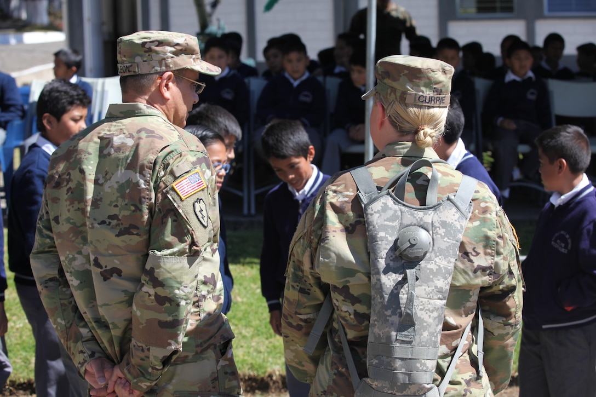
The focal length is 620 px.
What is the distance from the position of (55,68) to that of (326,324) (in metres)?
6.51

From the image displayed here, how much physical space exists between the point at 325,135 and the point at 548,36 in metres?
4.17

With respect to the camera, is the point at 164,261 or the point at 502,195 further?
the point at 502,195

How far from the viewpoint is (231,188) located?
23.4ft

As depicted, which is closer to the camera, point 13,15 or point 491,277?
point 491,277

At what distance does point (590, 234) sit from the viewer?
266 cm

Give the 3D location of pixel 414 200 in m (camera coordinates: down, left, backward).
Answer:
(0.01, -0.34, -1.80)

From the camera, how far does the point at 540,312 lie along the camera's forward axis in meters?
2.80

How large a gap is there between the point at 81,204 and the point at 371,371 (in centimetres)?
106

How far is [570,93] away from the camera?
7.67m

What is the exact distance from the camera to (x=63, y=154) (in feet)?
6.91

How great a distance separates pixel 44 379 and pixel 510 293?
2.44 meters

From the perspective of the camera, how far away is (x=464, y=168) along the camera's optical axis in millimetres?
2887

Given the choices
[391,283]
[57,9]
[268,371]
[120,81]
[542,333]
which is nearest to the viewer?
[391,283]

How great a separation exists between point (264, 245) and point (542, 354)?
141cm

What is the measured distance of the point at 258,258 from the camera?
19.2 feet

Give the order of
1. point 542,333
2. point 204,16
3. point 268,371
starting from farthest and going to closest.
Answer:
point 204,16 → point 268,371 → point 542,333

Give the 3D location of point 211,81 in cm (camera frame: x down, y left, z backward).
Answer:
(-132, 98, -705)

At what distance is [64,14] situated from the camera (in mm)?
8891

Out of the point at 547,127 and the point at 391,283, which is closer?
the point at 391,283

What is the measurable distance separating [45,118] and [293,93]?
3882mm

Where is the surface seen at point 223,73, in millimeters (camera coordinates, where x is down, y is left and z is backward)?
(-1403, 840, -7012)

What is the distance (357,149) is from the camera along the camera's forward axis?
263 inches
